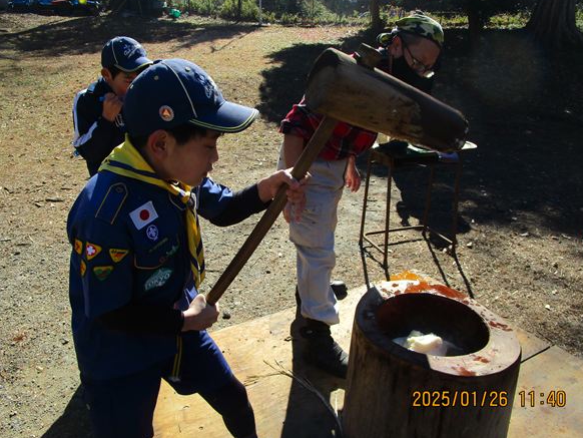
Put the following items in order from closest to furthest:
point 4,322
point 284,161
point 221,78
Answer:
point 284,161
point 4,322
point 221,78

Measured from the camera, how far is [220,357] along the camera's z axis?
85.2 inches

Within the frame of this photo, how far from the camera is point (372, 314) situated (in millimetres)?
2254

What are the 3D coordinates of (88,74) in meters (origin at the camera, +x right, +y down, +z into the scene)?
(-4.35, -3.09, 11.26)

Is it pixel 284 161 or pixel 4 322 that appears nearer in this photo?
pixel 284 161

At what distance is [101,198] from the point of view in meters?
1.63

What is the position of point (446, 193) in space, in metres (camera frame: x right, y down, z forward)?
(1.81, -0.29, 6.15)

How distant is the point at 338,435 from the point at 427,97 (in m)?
1.70

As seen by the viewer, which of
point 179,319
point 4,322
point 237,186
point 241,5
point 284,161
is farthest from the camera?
point 241,5

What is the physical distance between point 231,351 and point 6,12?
24717mm

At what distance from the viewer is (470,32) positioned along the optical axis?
1395 cm

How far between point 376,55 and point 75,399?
98.8 inches

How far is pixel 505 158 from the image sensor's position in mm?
7321

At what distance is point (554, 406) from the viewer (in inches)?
110

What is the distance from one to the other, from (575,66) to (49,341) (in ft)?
38.1

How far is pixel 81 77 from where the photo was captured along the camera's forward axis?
36.2 ft

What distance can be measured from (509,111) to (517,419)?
7.98 metres

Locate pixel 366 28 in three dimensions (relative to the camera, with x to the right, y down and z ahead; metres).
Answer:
(2.46, -6.27, 17.42)

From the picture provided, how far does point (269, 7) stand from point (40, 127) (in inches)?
725

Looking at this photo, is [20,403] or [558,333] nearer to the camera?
[20,403]

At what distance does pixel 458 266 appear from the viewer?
15.1ft

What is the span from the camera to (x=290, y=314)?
3570mm

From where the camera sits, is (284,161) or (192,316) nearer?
(192,316)
